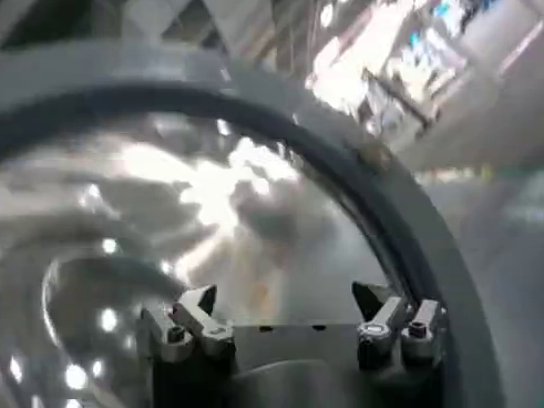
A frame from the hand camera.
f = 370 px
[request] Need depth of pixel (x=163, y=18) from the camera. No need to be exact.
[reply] roughly 463 centimetres
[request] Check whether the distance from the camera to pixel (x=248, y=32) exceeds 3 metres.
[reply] yep
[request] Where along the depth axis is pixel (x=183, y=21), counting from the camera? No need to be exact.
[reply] roughly 513 centimetres
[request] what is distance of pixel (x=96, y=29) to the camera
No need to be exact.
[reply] roughly 418 centimetres
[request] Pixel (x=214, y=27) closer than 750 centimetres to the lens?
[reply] yep
